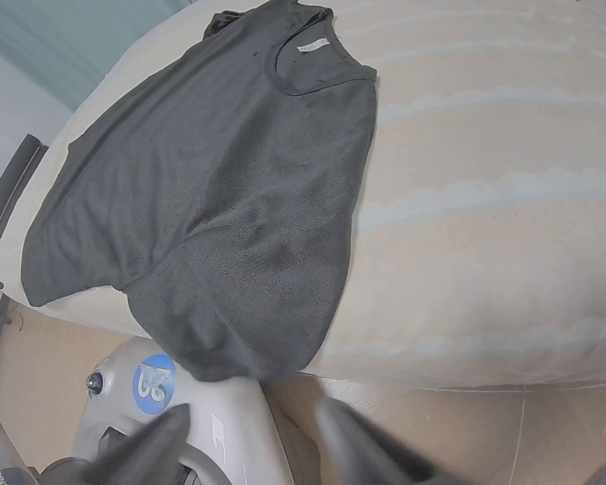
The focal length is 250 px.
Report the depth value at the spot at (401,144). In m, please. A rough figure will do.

About 0.15 metres

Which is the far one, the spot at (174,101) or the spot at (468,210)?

The spot at (174,101)

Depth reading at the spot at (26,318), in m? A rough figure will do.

About 1.01 metres

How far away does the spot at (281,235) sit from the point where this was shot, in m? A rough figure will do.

About 0.14 metres

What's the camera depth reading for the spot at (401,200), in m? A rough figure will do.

About 0.13 metres

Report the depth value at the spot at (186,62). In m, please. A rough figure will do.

About 0.34 metres

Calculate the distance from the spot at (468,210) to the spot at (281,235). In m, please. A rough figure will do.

About 0.10 metres

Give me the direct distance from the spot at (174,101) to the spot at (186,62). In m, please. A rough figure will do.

About 0.12 metres

